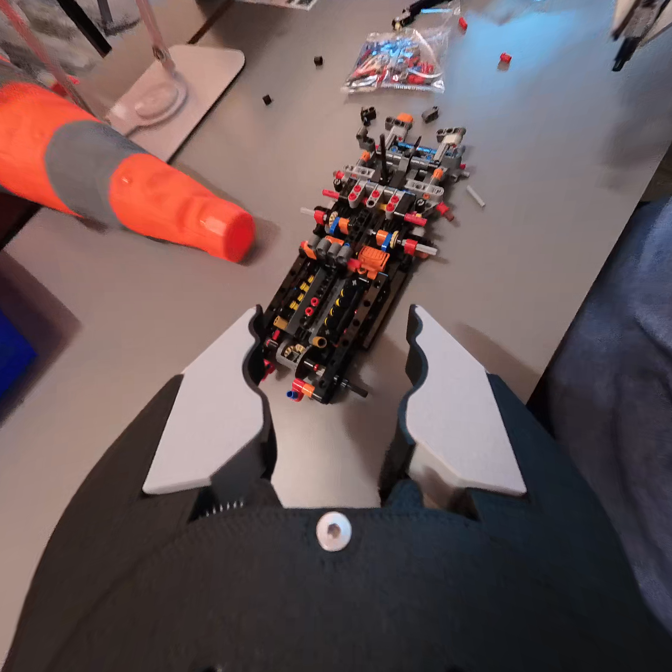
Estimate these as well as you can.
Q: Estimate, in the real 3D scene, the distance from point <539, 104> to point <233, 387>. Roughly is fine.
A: 0.35 m
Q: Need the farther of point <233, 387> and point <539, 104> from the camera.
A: point <539, 104>
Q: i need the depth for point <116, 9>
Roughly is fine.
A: 2.38 m
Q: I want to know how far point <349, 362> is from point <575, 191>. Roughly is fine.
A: 0.22 m
